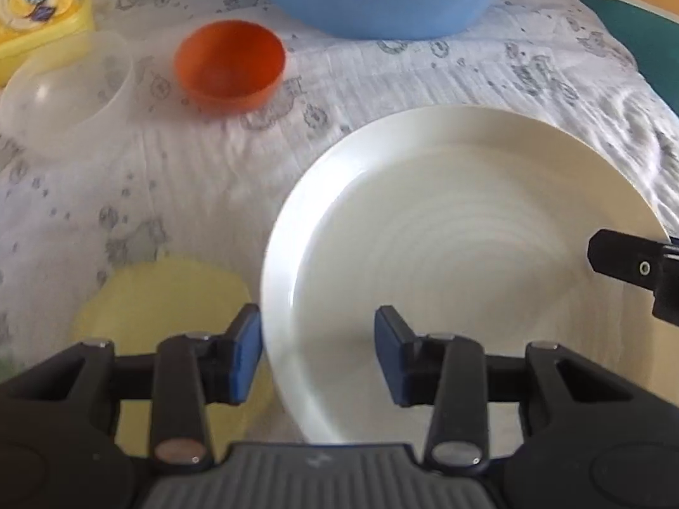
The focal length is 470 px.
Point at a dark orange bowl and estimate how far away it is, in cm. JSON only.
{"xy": [229, 64], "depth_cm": 28.8}
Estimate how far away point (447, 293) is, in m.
0.18
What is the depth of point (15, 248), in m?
0.23
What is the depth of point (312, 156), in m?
0.27
